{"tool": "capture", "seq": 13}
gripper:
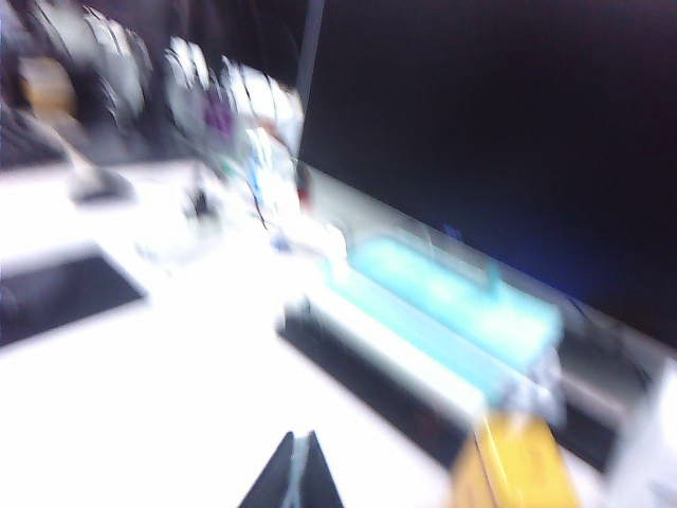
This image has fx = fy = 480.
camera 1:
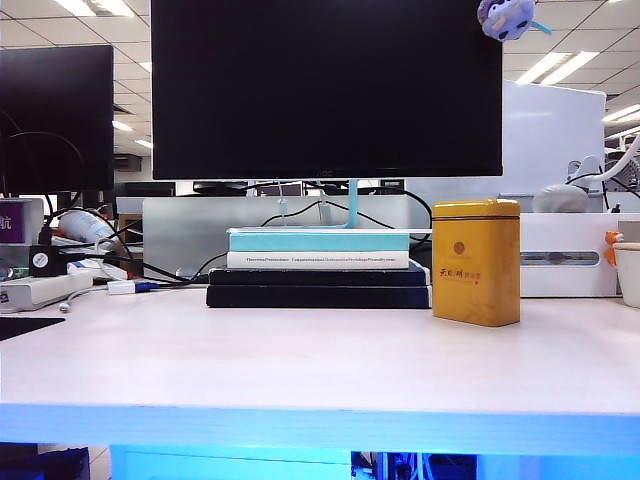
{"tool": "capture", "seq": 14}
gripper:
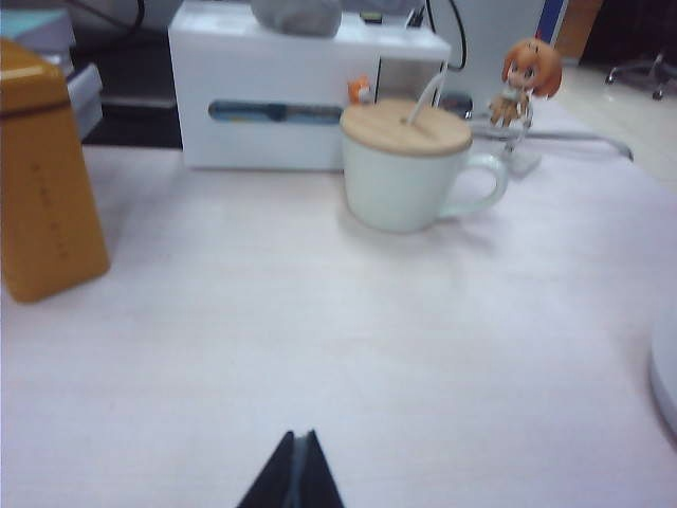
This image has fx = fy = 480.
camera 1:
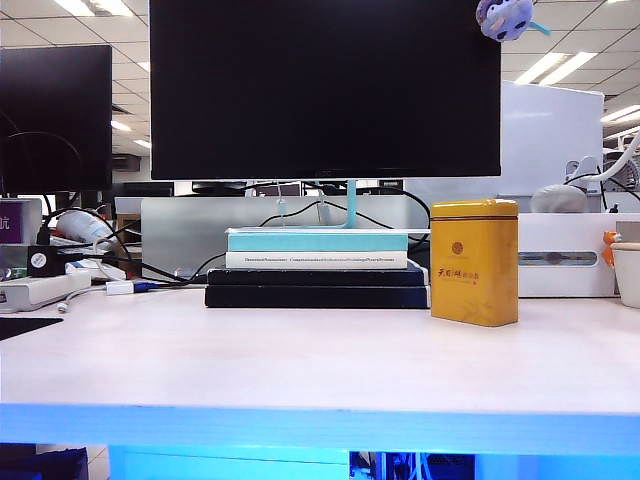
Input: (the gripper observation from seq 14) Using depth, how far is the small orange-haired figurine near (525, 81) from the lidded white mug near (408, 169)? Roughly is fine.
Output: 8 inches
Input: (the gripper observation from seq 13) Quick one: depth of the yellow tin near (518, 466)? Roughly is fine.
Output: 14 inches
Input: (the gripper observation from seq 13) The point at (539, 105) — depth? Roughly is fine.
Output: 17 inches
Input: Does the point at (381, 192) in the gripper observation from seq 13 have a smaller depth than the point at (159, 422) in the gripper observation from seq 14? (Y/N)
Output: N
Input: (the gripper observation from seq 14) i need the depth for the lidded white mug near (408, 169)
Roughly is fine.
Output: 14 inches
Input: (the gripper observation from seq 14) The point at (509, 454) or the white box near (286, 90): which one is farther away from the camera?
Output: the white box near (286, 90)
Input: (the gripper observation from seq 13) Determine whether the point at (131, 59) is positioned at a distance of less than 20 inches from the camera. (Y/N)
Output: N
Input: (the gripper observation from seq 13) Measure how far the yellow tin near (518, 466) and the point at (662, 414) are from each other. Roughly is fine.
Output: 8 inches
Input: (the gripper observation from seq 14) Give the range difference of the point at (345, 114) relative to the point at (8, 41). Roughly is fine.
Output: 4 inches
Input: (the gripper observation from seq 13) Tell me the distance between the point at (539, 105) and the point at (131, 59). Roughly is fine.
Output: 36 inches
